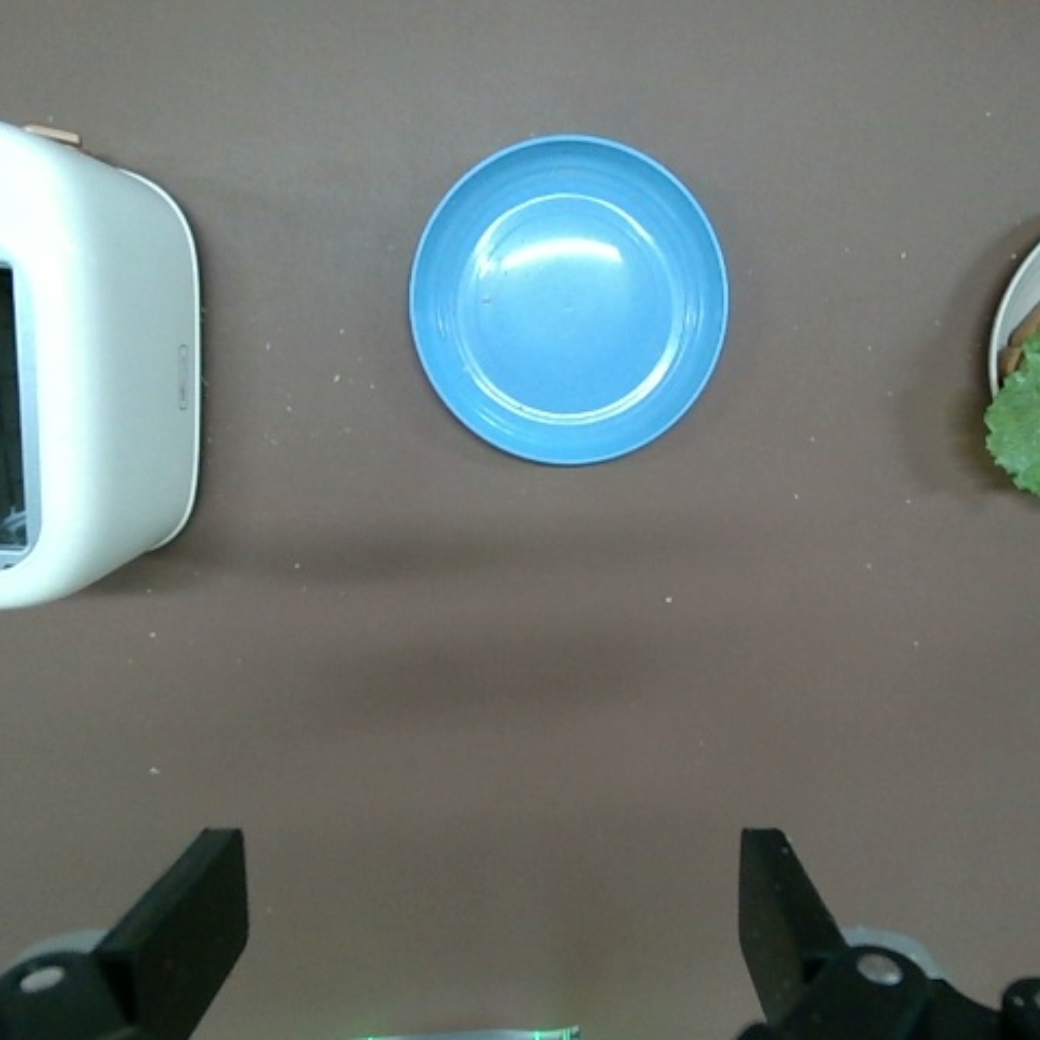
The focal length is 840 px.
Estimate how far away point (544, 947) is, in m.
0.646
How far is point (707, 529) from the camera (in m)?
0.586
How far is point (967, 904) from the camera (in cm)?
67.5
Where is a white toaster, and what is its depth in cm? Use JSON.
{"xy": [24, 280], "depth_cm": 36.2}
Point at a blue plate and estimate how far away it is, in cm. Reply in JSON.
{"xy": [568, 271], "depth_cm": 53.2}
